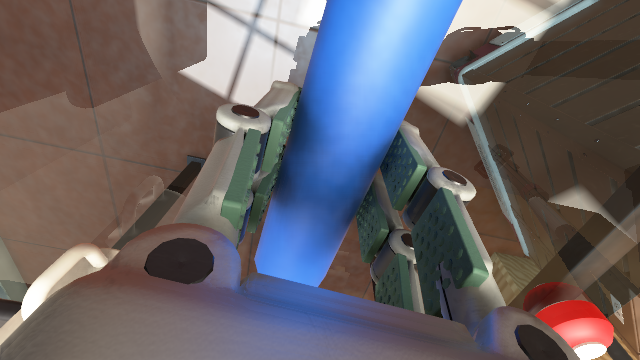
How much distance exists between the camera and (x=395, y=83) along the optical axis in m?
0.094

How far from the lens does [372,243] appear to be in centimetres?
11.5

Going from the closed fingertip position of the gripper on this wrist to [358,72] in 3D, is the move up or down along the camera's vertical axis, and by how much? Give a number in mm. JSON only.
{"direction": "up", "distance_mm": 29}

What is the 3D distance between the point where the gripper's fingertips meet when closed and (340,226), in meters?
0.029

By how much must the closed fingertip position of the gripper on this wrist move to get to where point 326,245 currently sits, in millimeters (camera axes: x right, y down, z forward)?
(-1, 38, 7)

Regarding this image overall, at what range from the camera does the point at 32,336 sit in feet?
0.085

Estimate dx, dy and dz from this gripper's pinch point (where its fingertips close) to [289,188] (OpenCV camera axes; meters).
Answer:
(-0.018, 0.010, -0.005)

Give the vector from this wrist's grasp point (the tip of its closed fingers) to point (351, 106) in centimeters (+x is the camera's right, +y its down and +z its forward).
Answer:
(0.6, -1.9, -3.1)

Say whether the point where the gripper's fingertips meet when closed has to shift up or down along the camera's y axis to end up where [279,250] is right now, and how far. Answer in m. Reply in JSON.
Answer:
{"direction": "down", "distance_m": 0.041}

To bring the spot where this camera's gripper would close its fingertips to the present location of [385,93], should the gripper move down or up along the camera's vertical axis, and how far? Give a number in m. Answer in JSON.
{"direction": "up", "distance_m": 0.023}

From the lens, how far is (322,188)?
0.116 metres

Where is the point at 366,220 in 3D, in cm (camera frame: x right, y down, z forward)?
(2.1, 1.8, 12.9)

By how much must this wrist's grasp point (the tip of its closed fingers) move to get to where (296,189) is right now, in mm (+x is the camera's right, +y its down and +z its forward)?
(-15, 10, -7)

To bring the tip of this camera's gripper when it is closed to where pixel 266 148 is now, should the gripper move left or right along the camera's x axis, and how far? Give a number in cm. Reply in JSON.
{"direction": "left", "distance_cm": 2.2}

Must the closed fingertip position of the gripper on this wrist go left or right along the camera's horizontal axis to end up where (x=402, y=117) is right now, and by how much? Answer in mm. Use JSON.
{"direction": "right", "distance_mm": 28}

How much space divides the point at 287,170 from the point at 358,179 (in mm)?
31

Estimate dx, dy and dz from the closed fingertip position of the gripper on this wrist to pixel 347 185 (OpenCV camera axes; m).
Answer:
(0.007, 0.008, -0.012)

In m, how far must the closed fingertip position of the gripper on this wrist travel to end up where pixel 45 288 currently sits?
0.215

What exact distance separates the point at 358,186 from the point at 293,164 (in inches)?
1.14

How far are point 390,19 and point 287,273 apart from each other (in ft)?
0.391
